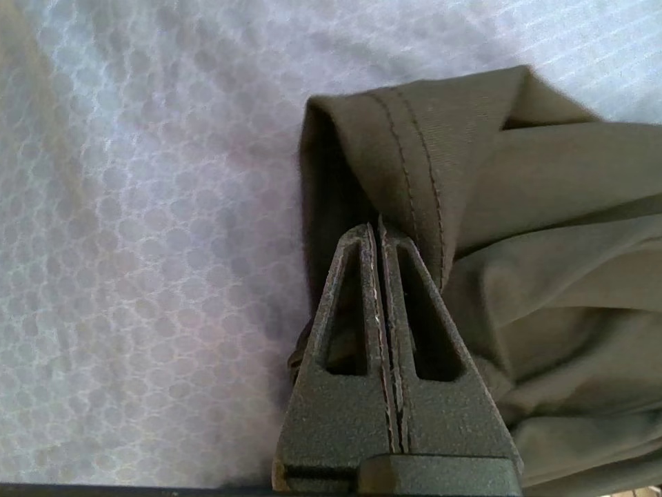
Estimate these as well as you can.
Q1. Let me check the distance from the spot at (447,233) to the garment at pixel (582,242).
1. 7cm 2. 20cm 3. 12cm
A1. 1.

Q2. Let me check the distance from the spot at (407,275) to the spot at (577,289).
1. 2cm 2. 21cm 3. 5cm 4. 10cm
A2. 4.

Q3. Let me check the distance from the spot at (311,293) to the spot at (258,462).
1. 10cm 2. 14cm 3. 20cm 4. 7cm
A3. 4.

